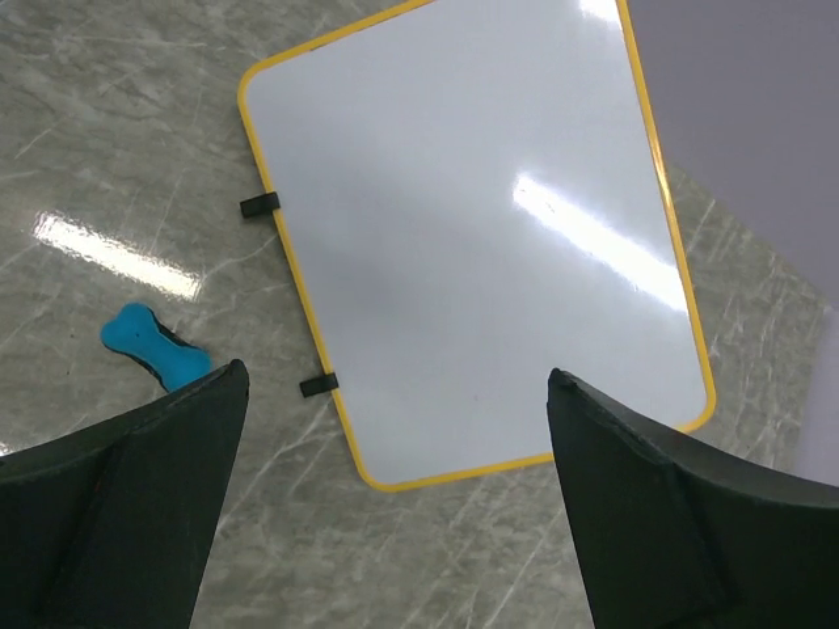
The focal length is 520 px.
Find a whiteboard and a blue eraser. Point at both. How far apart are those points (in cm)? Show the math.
Whiteboard: at (459, 153), depth ≈ 34.5 cm
Blue eraser: at (135, 334), depth ≈ 35.4 cm
Gap in the image plane ≈ 25.5 cm
Depth gap = 35.4 − 34.5 = 0.9 cm
Total distance = √(gap in the image plane² + depth gap²) = √(25.5² + 0.9²) = 25.5 cm
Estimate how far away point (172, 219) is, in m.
0.386
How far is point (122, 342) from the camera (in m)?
0.351
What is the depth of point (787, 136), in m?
0.563
